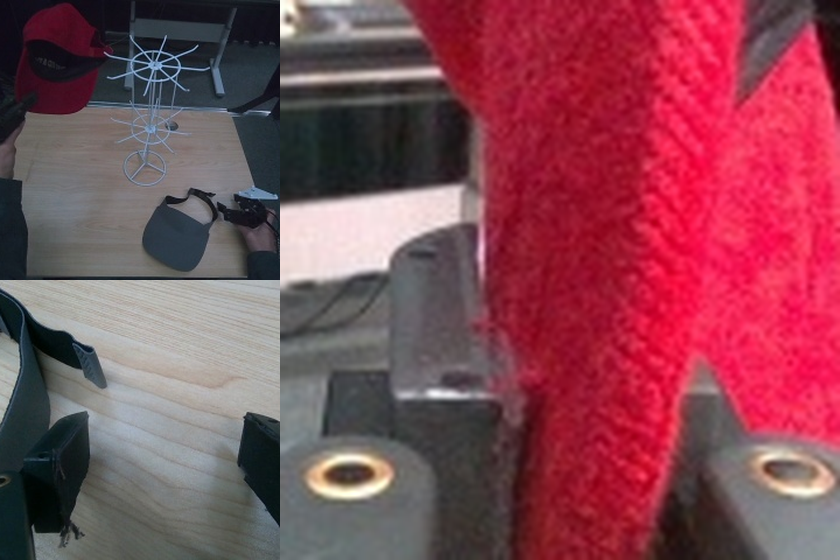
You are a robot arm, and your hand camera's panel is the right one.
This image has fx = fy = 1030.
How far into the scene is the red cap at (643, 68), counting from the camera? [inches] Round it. Looks like 3 in.
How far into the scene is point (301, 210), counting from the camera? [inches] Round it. Looks like 69 in.
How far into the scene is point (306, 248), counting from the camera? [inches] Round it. Looks like 70 in.
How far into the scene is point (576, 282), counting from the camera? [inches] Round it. Looks like 3 in.
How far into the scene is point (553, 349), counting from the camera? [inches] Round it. Looks like 3 in.
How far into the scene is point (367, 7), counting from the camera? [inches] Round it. Looks like 59 in.
